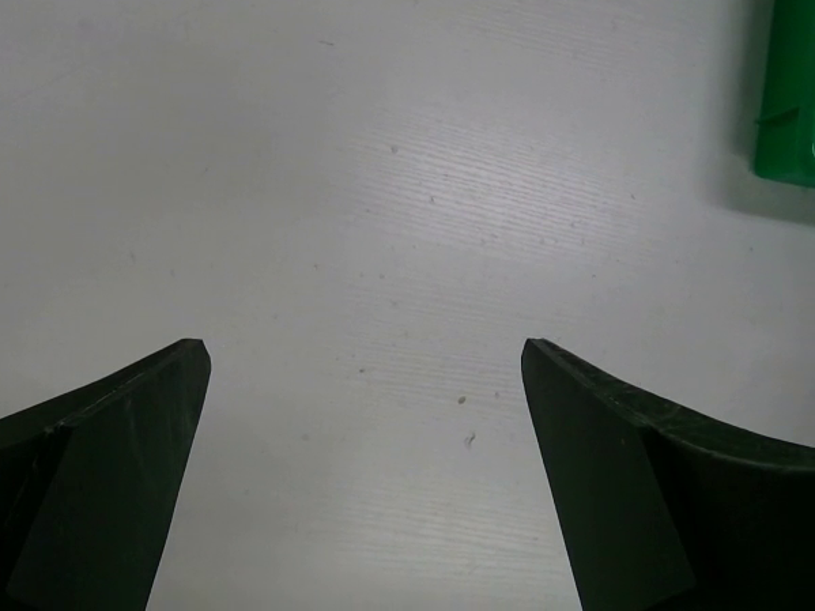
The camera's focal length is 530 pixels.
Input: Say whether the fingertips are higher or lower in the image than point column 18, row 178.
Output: Lower.
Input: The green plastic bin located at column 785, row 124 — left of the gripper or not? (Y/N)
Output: N.
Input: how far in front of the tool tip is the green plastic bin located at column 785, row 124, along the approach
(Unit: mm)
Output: 231 mm.
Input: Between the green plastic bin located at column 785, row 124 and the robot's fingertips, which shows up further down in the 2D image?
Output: The robot's fingertips.
